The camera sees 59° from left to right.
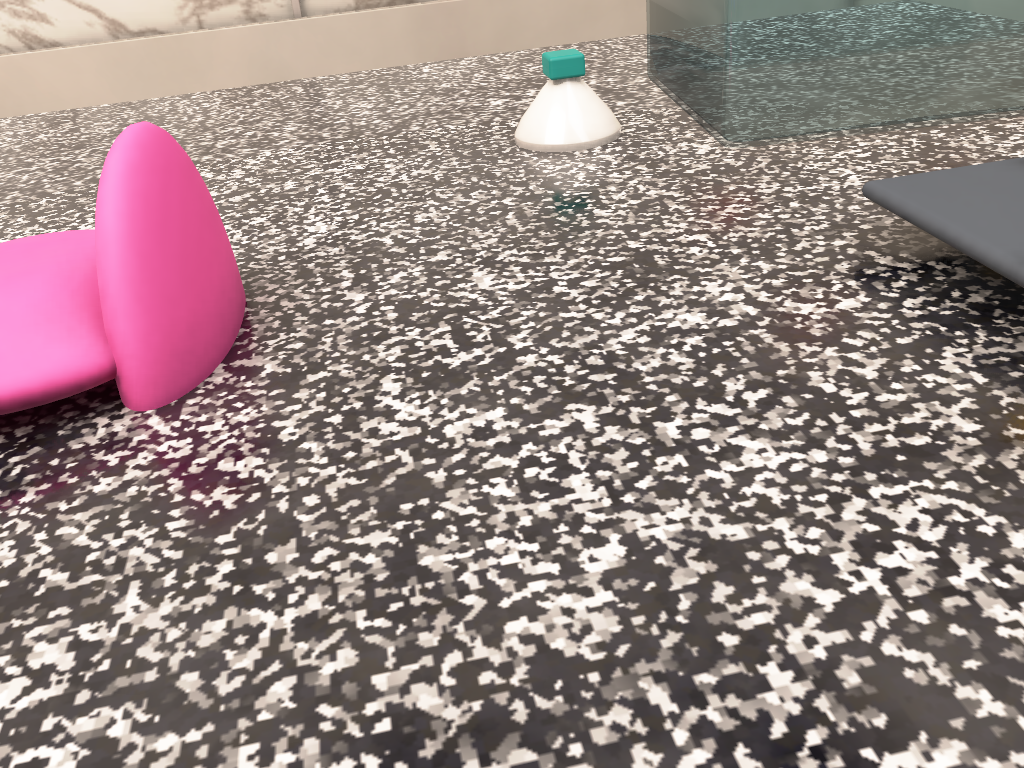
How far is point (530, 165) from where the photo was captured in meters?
0.701

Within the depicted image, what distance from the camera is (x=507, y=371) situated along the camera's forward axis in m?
0.422

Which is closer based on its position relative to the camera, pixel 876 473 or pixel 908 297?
pixel 876 473

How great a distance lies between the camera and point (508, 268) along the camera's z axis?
528 millimetres

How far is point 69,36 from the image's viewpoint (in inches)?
51.82

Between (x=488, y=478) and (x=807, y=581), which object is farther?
(x=488, y=478)

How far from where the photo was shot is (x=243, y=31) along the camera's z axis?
1337mm

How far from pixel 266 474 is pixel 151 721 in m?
0.121

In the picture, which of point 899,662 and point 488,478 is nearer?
point 899,662

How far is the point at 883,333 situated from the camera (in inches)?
16.57

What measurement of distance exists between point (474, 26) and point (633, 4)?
257mm

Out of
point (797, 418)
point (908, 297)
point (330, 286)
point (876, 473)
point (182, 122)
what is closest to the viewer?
point (876, 473)

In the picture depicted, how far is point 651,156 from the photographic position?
693 mm

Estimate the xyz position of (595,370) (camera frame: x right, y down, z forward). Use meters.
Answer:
(0.039, -0.006, 0.415)

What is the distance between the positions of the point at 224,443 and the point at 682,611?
0.701 ft

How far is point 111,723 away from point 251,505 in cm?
10.2

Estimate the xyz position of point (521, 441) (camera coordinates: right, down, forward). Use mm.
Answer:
(4, 24, 370)

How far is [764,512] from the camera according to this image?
31.8cm

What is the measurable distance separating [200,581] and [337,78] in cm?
88.3

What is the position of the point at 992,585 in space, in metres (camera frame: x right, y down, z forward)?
(0.149, 0.062, 0.278)

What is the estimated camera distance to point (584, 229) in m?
0.572

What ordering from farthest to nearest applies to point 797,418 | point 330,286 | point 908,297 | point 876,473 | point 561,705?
point 330,286, point 908,297, point 797,418, point 876,473, point 561,705

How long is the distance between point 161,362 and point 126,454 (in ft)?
0.163
